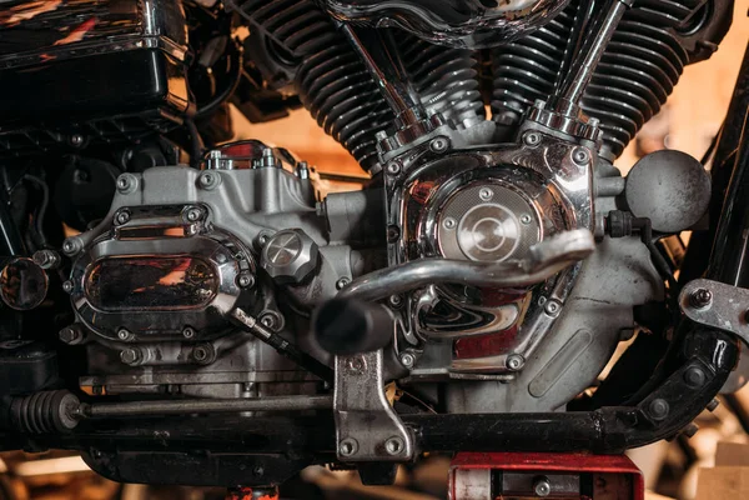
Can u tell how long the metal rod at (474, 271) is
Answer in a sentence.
The longest side of the metal rod at (474, 271) is approximately 21.3 cm.
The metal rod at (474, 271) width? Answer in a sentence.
The true width of the metal rod at (474, 271) is 1.9 cm.
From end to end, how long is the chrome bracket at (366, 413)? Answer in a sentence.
The actual length of the chrome bracket at (366, 413) is close to 9.8 cm.
